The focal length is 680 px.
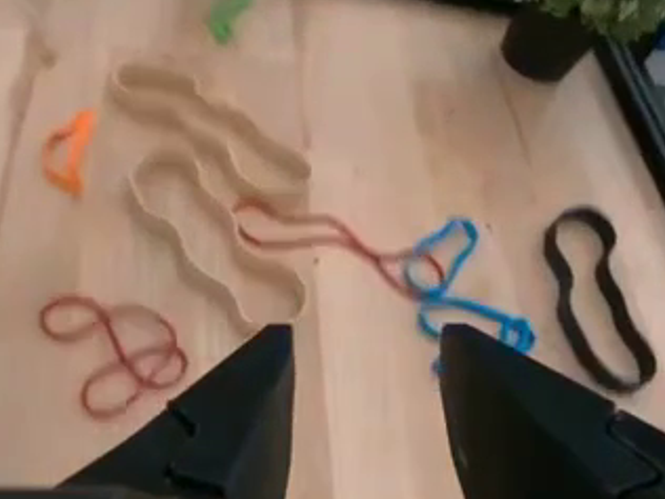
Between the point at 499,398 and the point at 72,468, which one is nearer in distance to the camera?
the point at 499,398

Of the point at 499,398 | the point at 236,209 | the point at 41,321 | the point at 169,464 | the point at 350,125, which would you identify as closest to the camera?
the point at 169,464

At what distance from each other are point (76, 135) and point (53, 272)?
105 mm

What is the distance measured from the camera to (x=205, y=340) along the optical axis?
14.96 inches

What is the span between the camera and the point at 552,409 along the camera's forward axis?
0.076 meters

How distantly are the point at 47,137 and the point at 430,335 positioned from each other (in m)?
0.273

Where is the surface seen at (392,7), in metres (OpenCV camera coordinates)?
(0.054, -0.221, 0.618)

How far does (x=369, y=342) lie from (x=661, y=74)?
93.00 inches

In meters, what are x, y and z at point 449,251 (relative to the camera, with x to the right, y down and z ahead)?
(0.078, 0.001, 0.467)

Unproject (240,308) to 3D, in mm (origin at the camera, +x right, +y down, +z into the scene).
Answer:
(-53, 34, 389)

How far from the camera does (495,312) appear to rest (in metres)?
0.445

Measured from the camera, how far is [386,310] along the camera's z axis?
1.399 ft

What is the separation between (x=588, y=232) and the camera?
0.517 m

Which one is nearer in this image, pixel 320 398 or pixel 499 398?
pixel 499 398

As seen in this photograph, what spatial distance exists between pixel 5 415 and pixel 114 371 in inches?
2.21

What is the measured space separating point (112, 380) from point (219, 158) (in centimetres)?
16.9

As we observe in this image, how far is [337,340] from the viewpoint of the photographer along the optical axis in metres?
0.405

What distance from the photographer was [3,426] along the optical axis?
0.322 metres

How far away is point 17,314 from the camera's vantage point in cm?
35.6

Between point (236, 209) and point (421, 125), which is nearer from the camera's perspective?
point (236, 209)

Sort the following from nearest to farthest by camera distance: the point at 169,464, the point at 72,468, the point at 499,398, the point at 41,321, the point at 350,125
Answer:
the point at 169,464 → the point at 499,398 → the point at 72,468 → the point at 41,321 → the point at 350,125

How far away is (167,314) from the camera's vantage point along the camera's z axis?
15.01 inches

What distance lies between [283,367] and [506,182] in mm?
463
